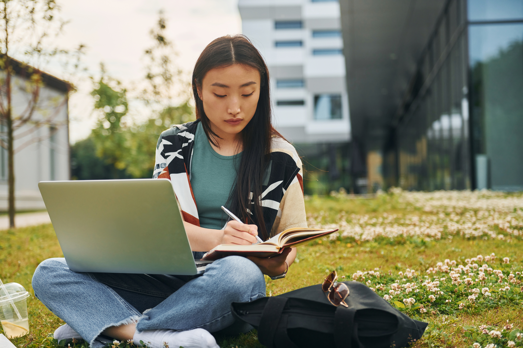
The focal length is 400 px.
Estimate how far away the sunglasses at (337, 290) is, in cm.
156.7
